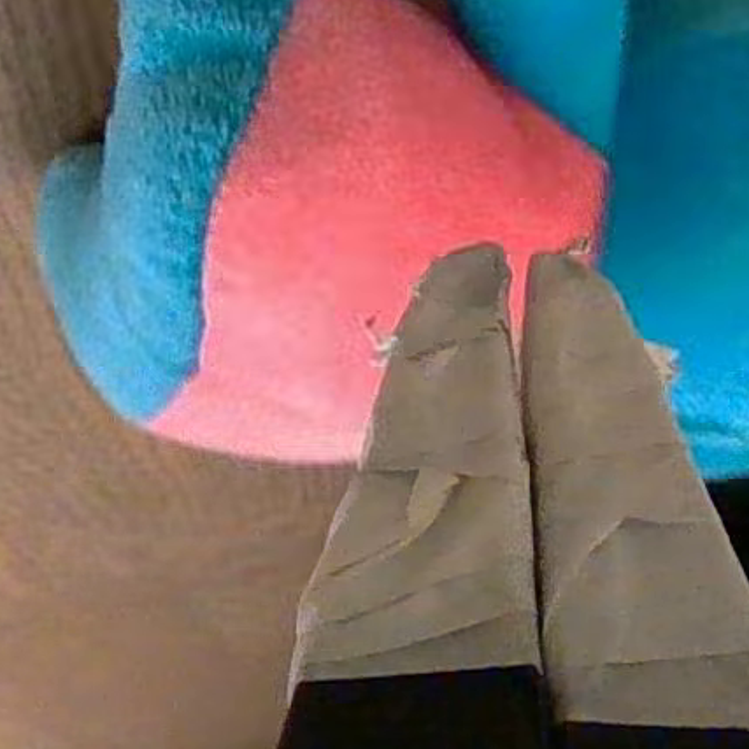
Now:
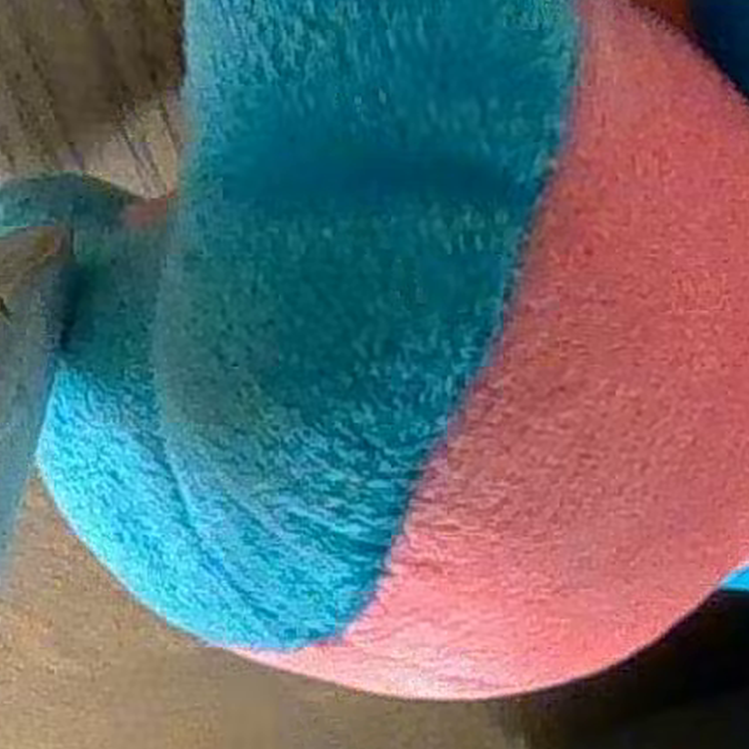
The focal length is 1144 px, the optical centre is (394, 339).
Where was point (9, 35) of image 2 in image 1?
[84, 53]
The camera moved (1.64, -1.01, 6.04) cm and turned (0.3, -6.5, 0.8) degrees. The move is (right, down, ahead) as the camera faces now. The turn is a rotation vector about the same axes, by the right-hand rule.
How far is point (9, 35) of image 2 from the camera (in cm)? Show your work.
In image 1: (84, 53)
Lens distortion: small
With the camera's turn undone = (84, 53) rotated by (-0.3, 6.5, -0.8) degrees = (216, 69)
Parallax in x = 216 - 9 = 207 px
Pixels from centre = 216 - 394 = -178 px
Depth = (focal length × move right - pixels from centre × move ahead) / parallax = (1144 × 1.64 - (-178) × 6.04) / 207 = (1876.16 - (-1075.12)) / 207 = 2951.28 / 207 = 14.3 cm
